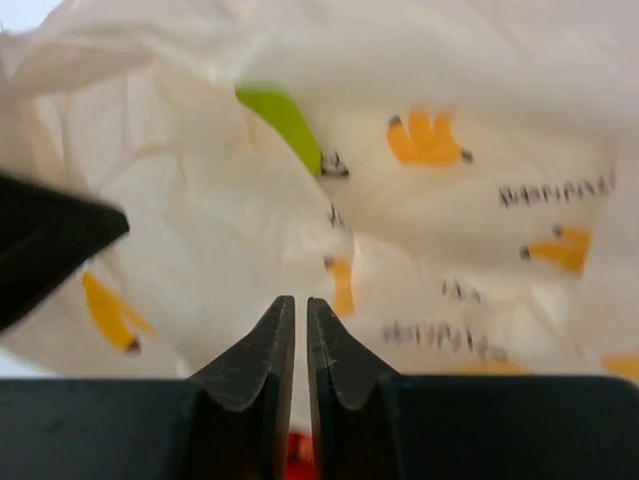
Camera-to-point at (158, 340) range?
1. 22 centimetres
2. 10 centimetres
1
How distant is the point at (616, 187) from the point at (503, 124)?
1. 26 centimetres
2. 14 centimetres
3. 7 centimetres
3
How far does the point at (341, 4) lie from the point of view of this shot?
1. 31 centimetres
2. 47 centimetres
1
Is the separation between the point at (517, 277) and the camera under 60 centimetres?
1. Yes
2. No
1
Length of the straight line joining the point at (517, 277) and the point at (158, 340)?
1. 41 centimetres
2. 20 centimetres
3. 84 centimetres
2
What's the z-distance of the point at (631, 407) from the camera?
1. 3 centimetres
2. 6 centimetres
1
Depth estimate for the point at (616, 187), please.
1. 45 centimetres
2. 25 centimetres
2
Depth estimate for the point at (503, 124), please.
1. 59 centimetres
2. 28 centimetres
2
